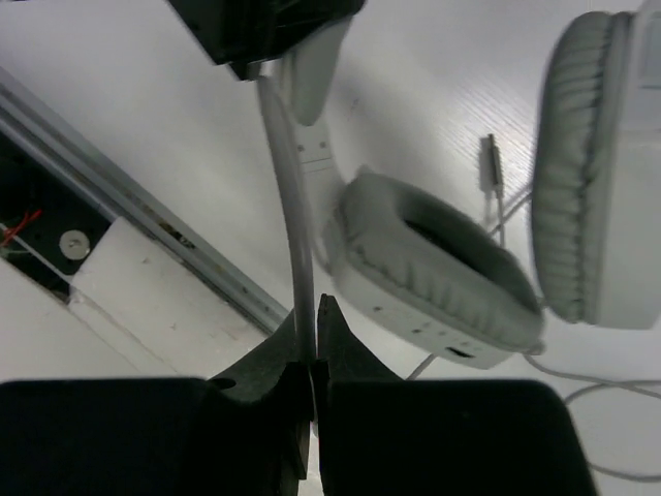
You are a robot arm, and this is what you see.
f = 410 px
What depth does the camera see point (475, 281) at?
Answer: 184 mm
distance camera point (75, 150)
Answer: 391 mm
Between point (266, 56) and point (475, 281), what's the distance?
Answer: 131 mm
Say which is more distant from the camera: point (515, 309) or point (356, 184).
Answer: Point (356, 184)
What distance is there between point (75, 150) and point (356, 184)?
Answer: 321 mm
Can you tell if point (633, 285) is more than 86 mm away from the camera?
Answer: Yes
Where along the depth axis is point (266, 56), counting from the camera?
Answer: 164 mm
How much distance lies between point (515, 309) and point (302, 336), point to point?
Answer: 122 mm
